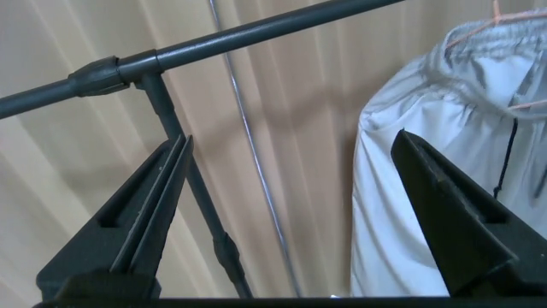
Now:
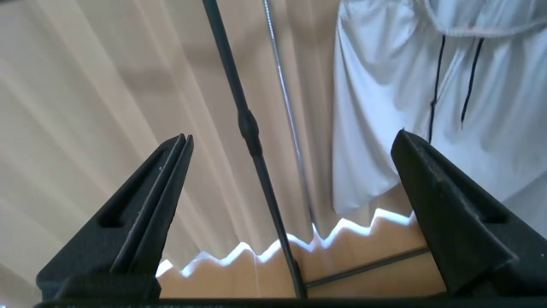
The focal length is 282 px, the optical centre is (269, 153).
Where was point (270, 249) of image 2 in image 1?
out of view
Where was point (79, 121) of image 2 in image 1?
[11, 233]
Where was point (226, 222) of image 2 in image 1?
out of view
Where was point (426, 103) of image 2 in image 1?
hidden
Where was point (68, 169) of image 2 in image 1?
out of view
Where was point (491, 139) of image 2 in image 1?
hidden
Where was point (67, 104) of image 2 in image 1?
out of view
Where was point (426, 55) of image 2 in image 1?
hidden
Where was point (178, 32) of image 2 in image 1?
[136, 129]
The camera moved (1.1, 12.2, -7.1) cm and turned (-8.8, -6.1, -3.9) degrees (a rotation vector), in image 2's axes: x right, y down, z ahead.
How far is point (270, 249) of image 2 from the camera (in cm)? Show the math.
Match in image 1: out of view, so can't triangulate
Estimated depth ≈ 123.6 cm
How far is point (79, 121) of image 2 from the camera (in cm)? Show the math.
Match in image 1: (11, 233)
Lens distortion: small
Corrected for the turn = (11, 233) rotated by (8.8, 6.1, 3.9) degrees = (64, 168)
Disparity in y = 168 - 121 = 47 px
Pixels from centre = 168 - 153 = 15 px
Depth = (focal length * move down - pixels from centre * move ahead) / disparity = (282 * 12.2 - 15 * (-7.1)) / 47 = (3440.4 - (-106.5)) / 47 = 3546.9 / 47 = 75.5 cm
